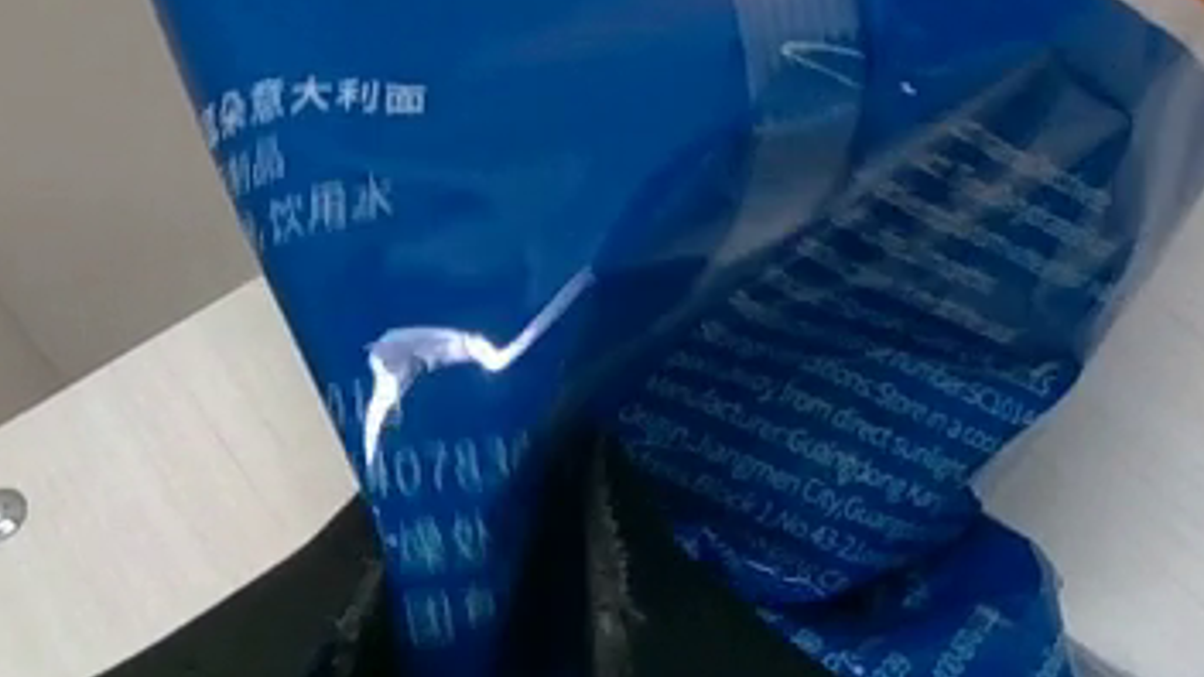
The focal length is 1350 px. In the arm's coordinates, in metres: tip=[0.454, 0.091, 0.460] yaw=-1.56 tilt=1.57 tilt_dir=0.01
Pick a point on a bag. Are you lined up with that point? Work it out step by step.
Bag: pixel (726, 90)
Spot straight below the gripper: (509, 449)
Error right in the picture ≈ 0.025 m
Error up in the picture ≈ 0.008 m
Picture right, in the arm's axes = (cos(yaw), sin(yaw)) = (cos(-1.56), sin(-1.56)) = (0.011, -1.000)
Picture up, in the arm's axes = (-sin(yaw), cos(yaw)) = (1.000, 0.011)
Move = error right × picture right + error up × picture up = 0.025 × (0.011, -1.000) + 0.008 × (1.000, 0.011) = (0.008, -0.025) m
Target = tip + move = (0.454, 0.091) + (0.008, -0.025) = (0.462, 0.066) m
Distance to move = √(0.008² + (-0.025)²) = 0.026 m
Lined up (within 0.02 m)? 0.026 ≥ 0.02, so no
